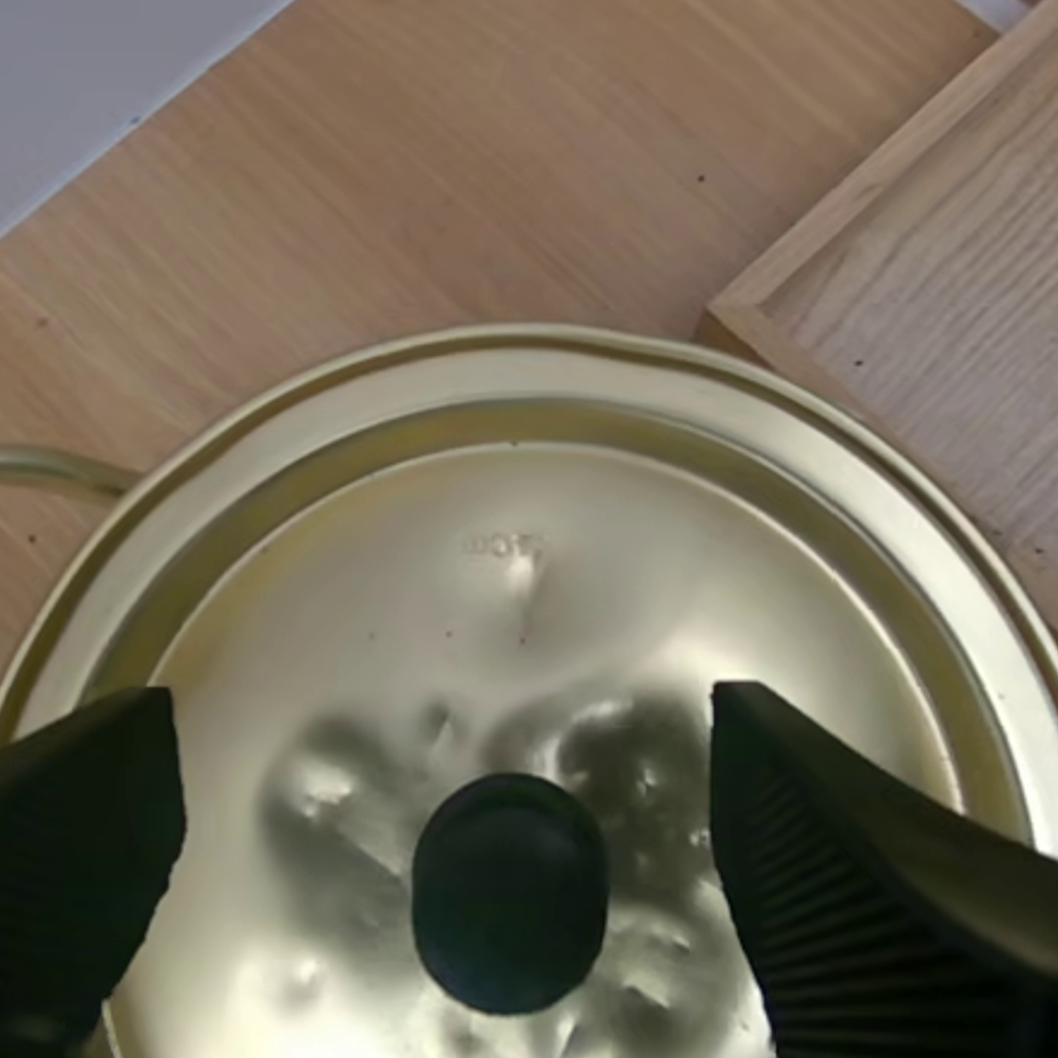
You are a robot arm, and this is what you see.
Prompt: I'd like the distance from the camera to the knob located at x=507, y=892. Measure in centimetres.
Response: Approximately 11 cm.

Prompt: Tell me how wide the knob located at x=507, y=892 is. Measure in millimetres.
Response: I'd estimate 23 mm.

